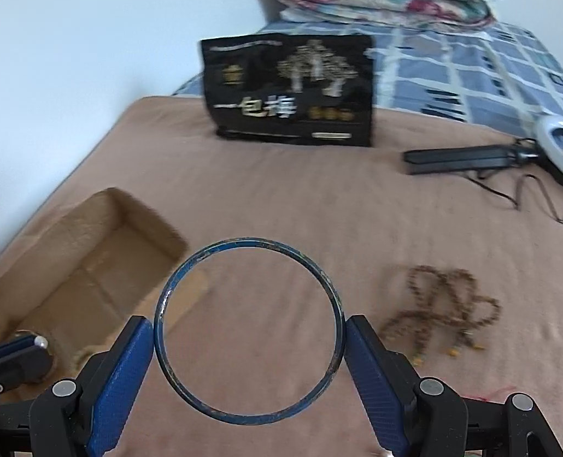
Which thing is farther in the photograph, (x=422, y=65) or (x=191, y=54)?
(x=191, y=54)

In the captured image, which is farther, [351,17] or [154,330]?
[351,17]

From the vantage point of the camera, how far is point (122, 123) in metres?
0.565

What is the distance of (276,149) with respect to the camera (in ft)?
1.499

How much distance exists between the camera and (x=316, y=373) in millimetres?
252

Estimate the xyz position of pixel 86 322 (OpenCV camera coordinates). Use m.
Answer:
(-0.200, 0.099, 0.296)

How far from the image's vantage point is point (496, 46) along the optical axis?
75.4cm

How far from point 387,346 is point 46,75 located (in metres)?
0.602

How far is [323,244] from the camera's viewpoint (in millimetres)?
340

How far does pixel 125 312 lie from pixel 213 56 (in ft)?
1.127

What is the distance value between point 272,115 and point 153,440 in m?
0.401

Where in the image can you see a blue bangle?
(248, 242)

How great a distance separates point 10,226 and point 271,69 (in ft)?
1.534

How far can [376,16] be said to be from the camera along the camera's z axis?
86.3 cm

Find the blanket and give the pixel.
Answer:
(546,352)

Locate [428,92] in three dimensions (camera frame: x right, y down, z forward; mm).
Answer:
(287, -259, 563)

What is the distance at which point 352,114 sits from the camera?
1.340 ft

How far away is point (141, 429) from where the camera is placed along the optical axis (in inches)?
8.99

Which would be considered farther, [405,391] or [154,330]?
[154,330]
